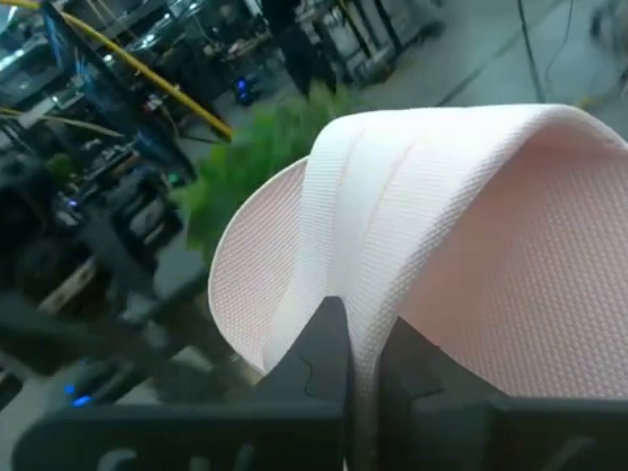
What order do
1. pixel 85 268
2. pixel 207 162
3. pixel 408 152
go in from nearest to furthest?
1. pixel 408 152
2. pixel 85 268
3. pixel 207 162

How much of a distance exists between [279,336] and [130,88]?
742 mm

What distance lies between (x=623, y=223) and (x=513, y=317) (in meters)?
0.044

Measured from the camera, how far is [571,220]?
0.136 m

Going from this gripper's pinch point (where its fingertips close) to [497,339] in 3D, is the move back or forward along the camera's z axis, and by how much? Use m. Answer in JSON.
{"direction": "forward", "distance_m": 0.036}

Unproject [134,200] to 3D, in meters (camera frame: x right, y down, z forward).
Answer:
(-0.127, -0.024, 0.298)

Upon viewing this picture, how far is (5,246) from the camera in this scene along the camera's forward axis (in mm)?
252

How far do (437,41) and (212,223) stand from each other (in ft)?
14.094

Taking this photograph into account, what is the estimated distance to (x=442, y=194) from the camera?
87 mm

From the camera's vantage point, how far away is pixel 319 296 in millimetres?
128

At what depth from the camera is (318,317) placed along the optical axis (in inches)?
3.61

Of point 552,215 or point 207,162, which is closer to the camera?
point 552,215

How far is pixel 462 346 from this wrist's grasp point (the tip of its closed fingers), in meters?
0.059

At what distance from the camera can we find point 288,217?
0.559 feet

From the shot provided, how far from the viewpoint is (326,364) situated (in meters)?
0.069

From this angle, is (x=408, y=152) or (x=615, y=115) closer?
(x=408, y=152)

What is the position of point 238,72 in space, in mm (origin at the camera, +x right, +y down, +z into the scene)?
(-757, -1638, 4267)

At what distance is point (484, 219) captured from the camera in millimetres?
147

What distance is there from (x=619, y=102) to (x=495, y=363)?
244.2cm

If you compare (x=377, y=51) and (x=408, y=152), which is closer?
(x=408, y=152)

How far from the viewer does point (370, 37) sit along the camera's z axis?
4052 mm

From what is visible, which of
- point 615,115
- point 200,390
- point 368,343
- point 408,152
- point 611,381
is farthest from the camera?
point 615,115

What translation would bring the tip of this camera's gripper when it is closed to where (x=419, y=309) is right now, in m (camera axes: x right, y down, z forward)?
(0.027, 0.007, 0.038)

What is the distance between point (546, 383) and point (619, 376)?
2.0cm

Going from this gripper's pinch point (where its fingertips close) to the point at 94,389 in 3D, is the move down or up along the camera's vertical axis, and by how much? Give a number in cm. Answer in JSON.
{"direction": "down", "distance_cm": 31.3}

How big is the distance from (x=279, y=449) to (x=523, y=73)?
10.377 feet

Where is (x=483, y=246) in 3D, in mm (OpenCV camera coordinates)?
(59, 4, 149)
